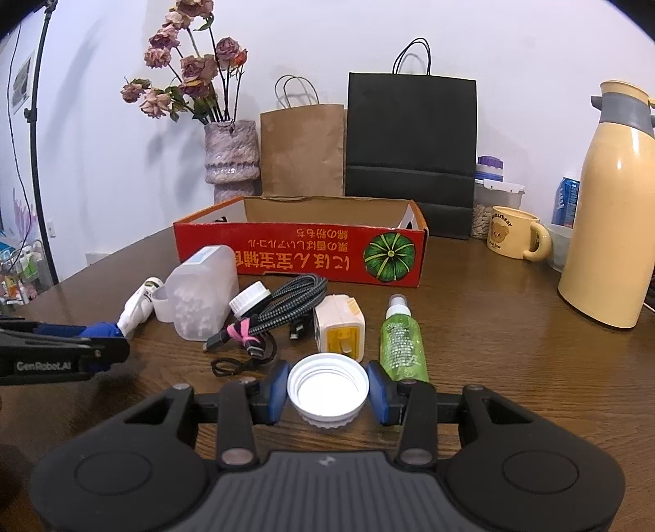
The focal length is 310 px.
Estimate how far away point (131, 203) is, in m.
0.874
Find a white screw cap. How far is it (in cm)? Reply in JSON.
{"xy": [328, 387], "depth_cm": 12.9}
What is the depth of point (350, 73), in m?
0.481
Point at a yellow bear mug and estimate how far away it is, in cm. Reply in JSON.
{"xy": [514, 237], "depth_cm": 45.1}
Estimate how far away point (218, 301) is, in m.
0.252
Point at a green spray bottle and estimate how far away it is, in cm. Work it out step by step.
Position in the image: (401, 336)
Edge pixels: (380, 343), (421, 336)
Apparent size = √((421 - 380)² + (343 - 336)²) = 42 px
Real size ≈ 3.1 cm
Distance from the camera = focal length × real size / apparent size = 310 × 3.1 / 42 = 22.9 cm
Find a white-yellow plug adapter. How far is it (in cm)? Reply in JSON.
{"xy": [341, 327], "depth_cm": 21.1}
